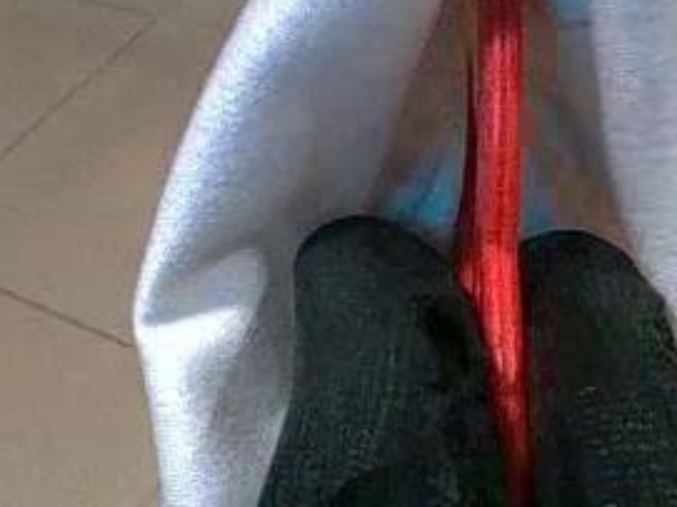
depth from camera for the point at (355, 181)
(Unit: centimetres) 10 cm
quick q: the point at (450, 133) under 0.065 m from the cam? no
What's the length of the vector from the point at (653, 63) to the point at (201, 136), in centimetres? 4 cm
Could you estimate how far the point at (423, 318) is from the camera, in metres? 0.07 m
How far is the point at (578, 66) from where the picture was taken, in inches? 4 in
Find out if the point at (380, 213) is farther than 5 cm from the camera yes
